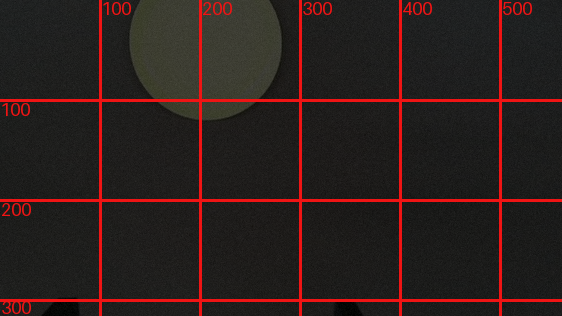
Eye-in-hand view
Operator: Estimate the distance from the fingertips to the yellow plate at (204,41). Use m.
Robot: Distance is 0.43 metres.
